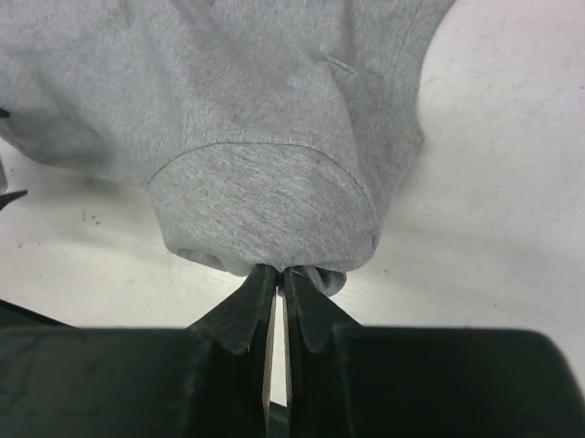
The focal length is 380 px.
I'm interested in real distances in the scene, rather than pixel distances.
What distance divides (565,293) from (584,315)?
2.1 centimetres

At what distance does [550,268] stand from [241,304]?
11.19 inches

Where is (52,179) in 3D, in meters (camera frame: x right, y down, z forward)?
(-0.243, -0.040, 0.376)

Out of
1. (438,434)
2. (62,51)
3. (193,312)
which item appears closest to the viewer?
(438,434)

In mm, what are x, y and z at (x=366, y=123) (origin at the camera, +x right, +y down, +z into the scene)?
(57, -75, 296)

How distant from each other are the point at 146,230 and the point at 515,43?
13.51 inches

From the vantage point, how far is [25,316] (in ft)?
1.310

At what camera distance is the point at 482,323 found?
300 millimetres

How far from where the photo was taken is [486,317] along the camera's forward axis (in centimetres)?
29.9

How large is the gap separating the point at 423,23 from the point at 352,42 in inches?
2.17

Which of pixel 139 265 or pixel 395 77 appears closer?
pixel 395 77

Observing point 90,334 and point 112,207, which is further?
point 112,207

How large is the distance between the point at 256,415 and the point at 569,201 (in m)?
0.303

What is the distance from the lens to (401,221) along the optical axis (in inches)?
12.07

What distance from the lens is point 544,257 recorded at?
0.940 feet

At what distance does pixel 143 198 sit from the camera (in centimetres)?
35.6

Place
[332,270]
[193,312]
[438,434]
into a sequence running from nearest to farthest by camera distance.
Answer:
[438,434]
[332,270]
[193,312]

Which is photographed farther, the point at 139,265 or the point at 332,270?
the point at 139,265

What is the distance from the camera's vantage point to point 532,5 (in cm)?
27.3

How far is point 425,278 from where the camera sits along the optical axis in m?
0.307

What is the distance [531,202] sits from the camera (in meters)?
0.285

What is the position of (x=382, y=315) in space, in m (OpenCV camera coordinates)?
(0.075, 0.081, 0.317)

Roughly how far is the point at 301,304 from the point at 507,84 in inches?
10.78
